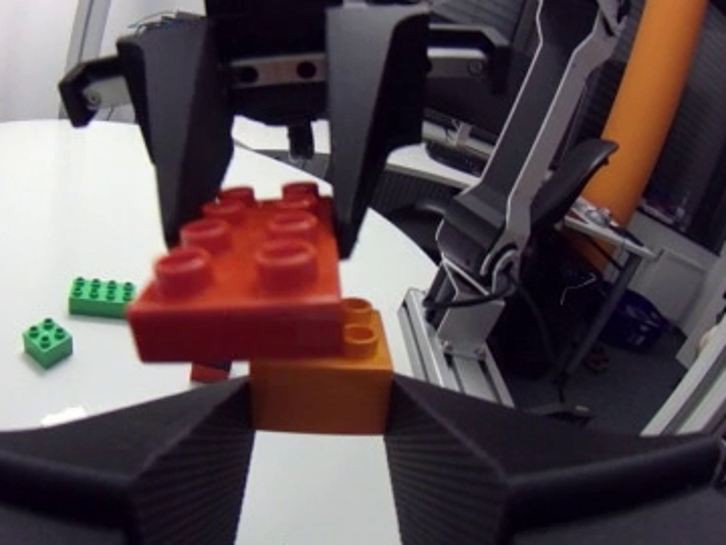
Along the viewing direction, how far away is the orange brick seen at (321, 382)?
Approx. 99mm.
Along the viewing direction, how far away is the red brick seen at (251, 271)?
Approx. 72mm.
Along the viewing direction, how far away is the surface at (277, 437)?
Approx. 332mm.
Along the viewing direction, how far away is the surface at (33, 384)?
Approx. 274mm.
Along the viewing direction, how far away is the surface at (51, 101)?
Approx. 1013mm.
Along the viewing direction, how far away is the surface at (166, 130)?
Approx. 98mm.
